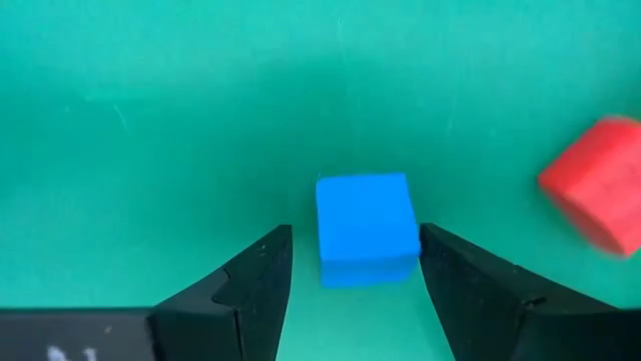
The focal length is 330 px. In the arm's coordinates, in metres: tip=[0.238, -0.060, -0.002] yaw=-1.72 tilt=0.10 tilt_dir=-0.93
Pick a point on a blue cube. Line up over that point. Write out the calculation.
Blue cube: pixel (366, 230)
Where the gripper would land: (353, 240)
Offset right in the image: about 0.001 m
Offset up in the image: about 0.011 m
Image right, in the arm's axes = (cos(yaw), sin(yaw)) = (cos(-1.72), sin(-1.72)) = (-0.149, -0.989)
Image up, in the arm's axes = (-sin(yaw), cos(yaw)) = (0.989, -0.149)
Move = offset right * image right + offset up * image up = 0.001 * (-0.149, -0.989) + 0.011 * (0.989, -0.149) = (0.011, -0.003) m
Goal = tip + move = (0.238, -0.060) + (0.011, -0.003) = (0.249, -0.063) m
Length of the move = sqrt(0.011^2 + (-0.003)^2) = 0.011 m
Lined up to begin with (within 0.02 m)? 0.011 < 0.02, so yes
